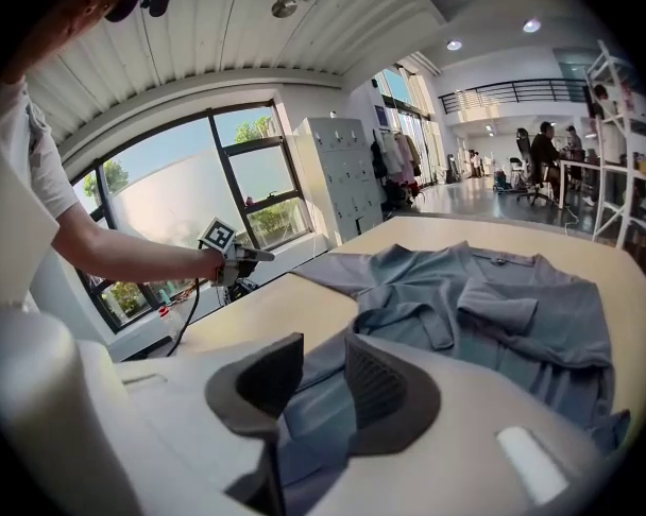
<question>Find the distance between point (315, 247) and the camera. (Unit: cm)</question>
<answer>234.5 cm</answer>
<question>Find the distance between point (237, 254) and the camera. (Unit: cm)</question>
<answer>36.9 cm</answer>
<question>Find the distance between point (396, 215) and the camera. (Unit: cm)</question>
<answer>258.1 cm</answer>
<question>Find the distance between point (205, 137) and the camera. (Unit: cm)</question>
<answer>149.7 cm</answer>
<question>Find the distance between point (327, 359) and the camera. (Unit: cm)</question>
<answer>19.9 cm</answer>
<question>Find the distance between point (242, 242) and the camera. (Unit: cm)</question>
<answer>208.7 cm</answer>
